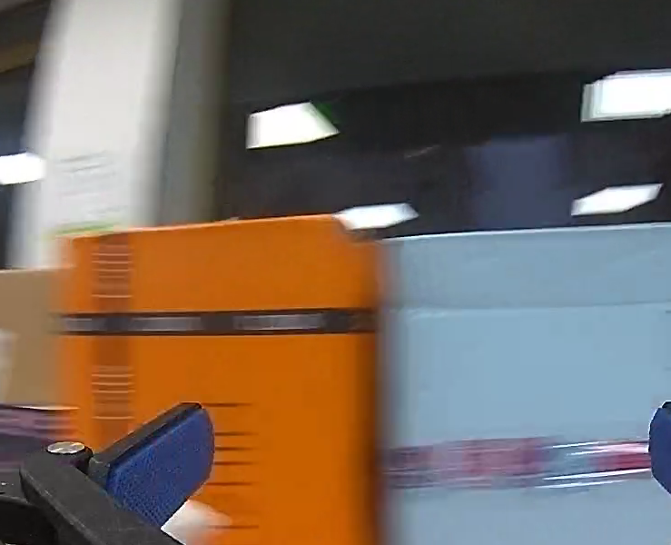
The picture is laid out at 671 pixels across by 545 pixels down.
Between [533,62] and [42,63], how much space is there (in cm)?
211.6

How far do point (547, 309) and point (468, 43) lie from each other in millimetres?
2184

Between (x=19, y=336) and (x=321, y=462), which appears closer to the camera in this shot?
(x=321, y=462)

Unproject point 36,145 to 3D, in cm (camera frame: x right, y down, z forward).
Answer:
(-103.7, -41.9, 215.3)

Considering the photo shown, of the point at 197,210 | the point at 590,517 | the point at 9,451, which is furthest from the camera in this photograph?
the point at 197,210

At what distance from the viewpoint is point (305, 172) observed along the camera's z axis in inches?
100.83

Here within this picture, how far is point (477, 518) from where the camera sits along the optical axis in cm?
36.5

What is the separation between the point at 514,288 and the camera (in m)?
0.386

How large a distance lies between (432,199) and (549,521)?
215.0 cm

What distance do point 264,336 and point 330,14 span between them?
2334mm

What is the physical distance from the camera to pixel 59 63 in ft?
7.193

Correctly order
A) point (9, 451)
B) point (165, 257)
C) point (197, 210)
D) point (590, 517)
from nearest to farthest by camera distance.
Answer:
1. point (590, 517)
2. point (165, 257)
3. point (9, 451)
4. point (197, 210)

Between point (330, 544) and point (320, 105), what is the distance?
2322 millimetres

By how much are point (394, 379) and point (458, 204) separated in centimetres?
210.3

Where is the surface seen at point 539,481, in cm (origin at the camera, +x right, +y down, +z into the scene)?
(11.3, 12.0, 36.1)

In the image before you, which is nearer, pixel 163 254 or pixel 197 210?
pixel 163 254

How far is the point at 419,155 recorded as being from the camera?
246.6 cm

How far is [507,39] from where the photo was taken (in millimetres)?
2320

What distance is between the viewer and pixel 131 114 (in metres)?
2.053

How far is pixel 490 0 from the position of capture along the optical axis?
7.626 ft

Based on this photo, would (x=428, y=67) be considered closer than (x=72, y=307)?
No

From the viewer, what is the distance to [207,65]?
7.902 feet

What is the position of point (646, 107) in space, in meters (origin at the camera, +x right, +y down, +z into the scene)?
(1.131, -0.608, 2.262)
